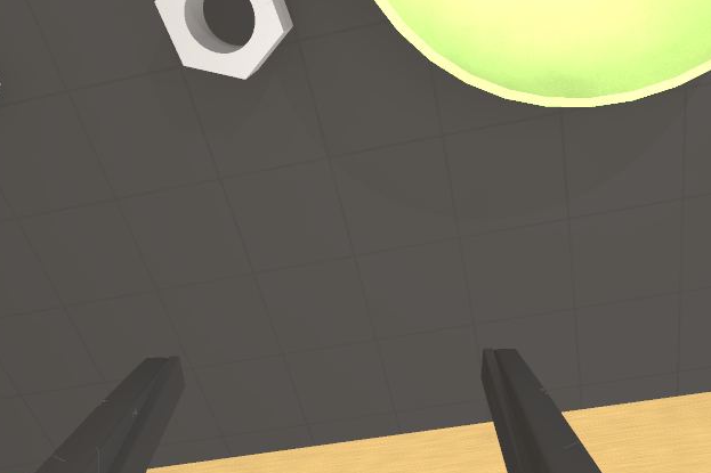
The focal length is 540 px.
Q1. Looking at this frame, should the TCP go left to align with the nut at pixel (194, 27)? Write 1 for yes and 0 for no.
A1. 1

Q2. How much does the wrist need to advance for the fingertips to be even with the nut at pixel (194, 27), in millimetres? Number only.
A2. 112

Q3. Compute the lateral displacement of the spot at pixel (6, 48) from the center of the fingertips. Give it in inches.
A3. left: 5.3

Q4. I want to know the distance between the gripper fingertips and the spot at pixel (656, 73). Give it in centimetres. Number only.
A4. 14.1

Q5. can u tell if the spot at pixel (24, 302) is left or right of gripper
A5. left

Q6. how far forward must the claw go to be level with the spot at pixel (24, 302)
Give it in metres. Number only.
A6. 0.133

